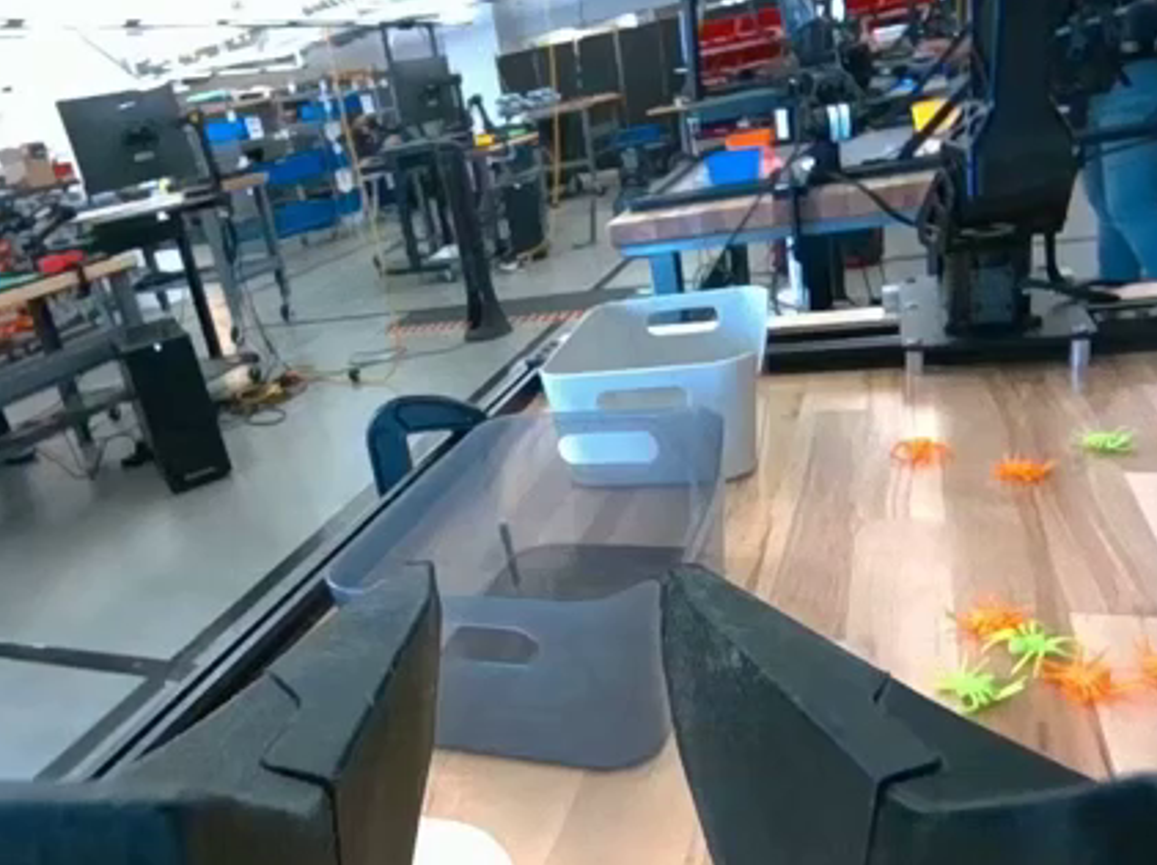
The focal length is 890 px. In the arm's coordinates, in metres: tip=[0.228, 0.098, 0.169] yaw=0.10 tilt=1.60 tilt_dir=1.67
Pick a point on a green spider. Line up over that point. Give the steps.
Green spider: at (1031, 643)
Where the gripper would land: below the picture
Gap right in the picture ~ 0.184 m
Gap up in the picture ~ 0.226 m
Picture right, in the arm's axes = (cos(yaw), sin(yaw)) = (cos(0.10), sin(0.10)) = (0.995, 0.100)
Picture up, in the arm's axes = (-sin(yaw), cos(yaw)) = (-0.100, 0.995)
Move = gap right * picture right + gap up * picture up = 0.184 * (0.995, 0.100) + 0.226 * (-0.100, 0.995) = (0.160, 0.243) m
Goal = tip + move = (0.228, 0.098) + (0.160, 0.243) = (0.388, 0.341) m
Distance to move = sqrt(0.160**2 + 0.243**2) = 0.291 m
Already lined up (within 0.02 m)? 0.291 >= 0.02, so no
